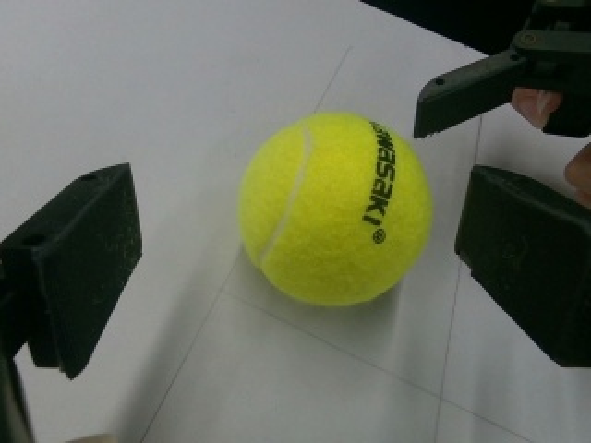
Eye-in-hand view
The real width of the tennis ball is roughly 61 mm.
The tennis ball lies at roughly 112 mm from the camera.
